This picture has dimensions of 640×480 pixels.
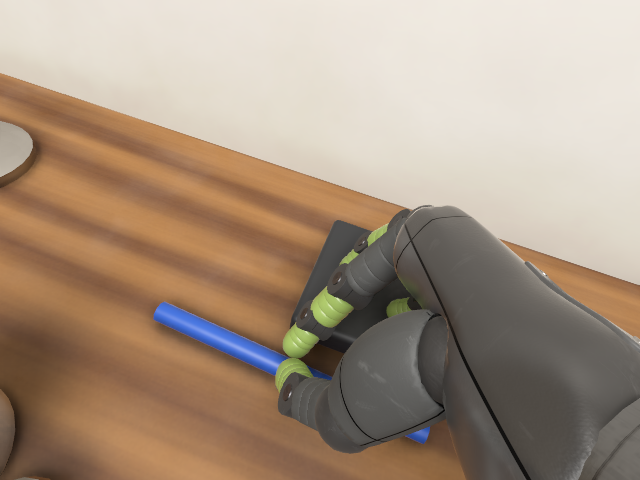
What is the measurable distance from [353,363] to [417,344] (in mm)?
21

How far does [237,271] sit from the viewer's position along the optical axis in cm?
25.6

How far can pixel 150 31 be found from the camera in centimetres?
46.5

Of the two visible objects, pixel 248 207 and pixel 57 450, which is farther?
pixel 248 207

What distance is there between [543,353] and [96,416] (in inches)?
7.79

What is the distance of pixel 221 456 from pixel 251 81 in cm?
41.5

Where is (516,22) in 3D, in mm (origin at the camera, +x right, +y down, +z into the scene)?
(179, -198, 347)

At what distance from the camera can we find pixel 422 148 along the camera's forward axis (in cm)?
45.7

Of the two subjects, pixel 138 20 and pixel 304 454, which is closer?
pixel 304 454

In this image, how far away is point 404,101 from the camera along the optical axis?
1.399 feet

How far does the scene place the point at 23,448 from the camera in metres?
0.171

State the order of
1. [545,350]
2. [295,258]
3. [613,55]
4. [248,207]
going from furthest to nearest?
[613,55]
[248,207]
[295,258]
[545,350]

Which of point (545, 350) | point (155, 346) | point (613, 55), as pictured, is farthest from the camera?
point (613, 55)

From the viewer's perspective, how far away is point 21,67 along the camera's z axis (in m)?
0.568

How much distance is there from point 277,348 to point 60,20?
539mm

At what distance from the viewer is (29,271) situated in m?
0.231

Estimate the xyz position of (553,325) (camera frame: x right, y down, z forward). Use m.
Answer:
(0.046, 0.017, 0.075)

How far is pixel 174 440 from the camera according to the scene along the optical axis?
18.2 cm

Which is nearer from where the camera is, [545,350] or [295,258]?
[545,350]

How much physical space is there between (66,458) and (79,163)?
0.724ft

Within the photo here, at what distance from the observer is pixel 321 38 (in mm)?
409

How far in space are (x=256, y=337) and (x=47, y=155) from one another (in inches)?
9.13

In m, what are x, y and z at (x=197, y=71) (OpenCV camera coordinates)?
(-0.155, -0.213, 0.481)
